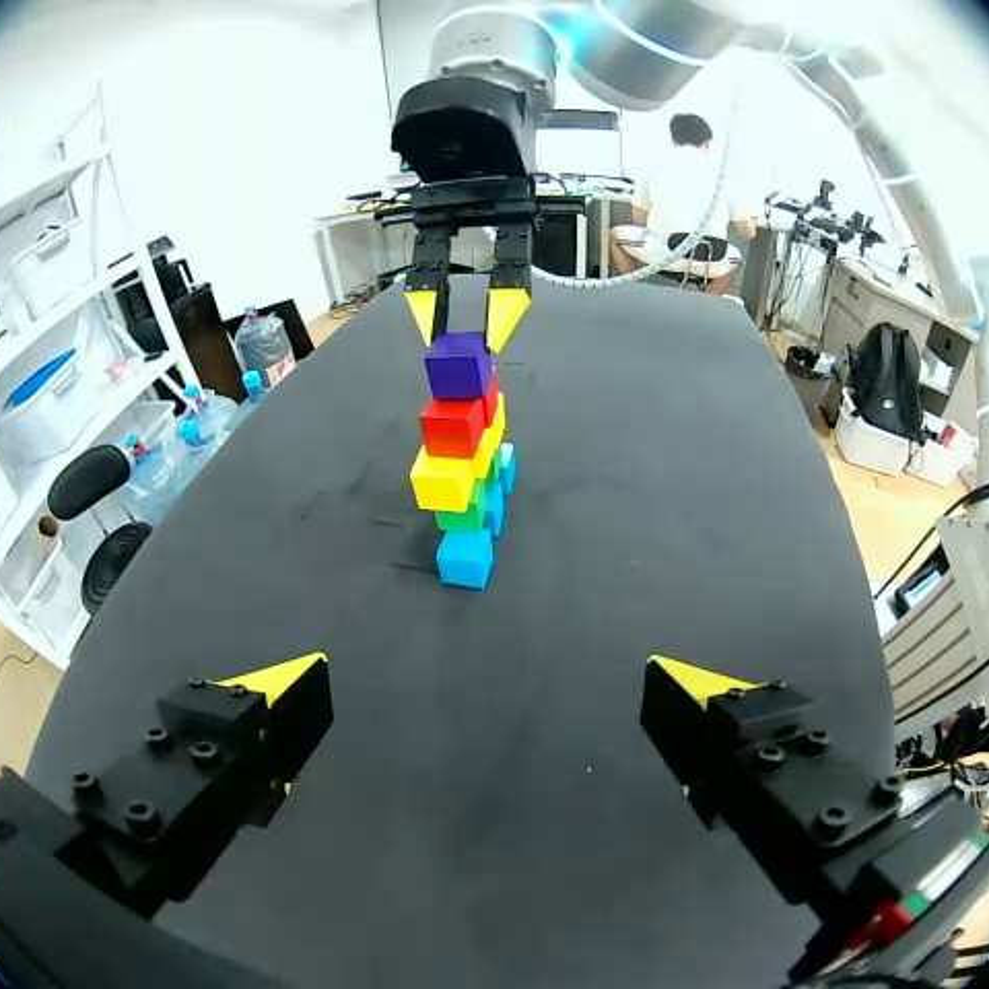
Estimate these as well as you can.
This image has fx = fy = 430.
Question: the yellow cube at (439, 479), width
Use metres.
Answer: Approximately 0.037 m

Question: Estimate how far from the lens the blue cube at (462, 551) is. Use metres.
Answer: Approximately 0.284 m

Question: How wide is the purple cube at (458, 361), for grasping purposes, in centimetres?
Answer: Approximately 3.6 cm

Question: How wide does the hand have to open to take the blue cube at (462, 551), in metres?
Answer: Approximately 0.035 m

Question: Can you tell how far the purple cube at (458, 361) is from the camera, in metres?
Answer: Approximately 0.227 m

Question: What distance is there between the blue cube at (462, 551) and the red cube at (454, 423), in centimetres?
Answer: Approximately 8.8 cm

